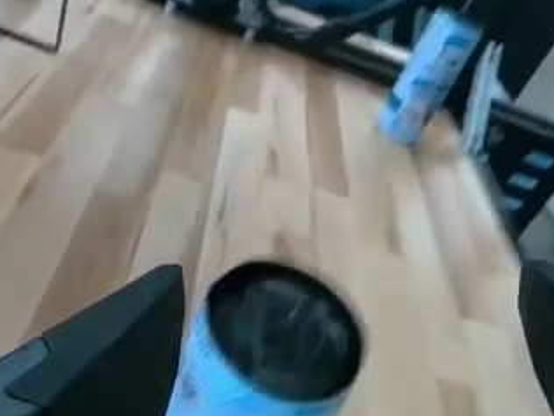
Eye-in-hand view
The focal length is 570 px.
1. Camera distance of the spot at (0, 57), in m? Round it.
about 0.52 m
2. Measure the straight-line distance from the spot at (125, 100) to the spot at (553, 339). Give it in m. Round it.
about 0.50 m
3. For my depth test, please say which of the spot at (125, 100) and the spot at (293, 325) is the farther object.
the spot at (125, 100)
